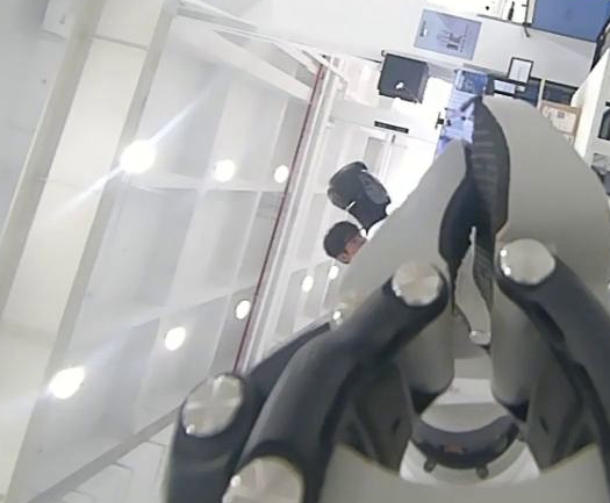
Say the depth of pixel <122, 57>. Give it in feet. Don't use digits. Fifteen feet
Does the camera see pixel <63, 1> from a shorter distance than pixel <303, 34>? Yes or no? Yes
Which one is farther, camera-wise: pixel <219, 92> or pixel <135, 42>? Pixel <219, 92>
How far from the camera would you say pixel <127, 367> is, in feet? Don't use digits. Twenty feet
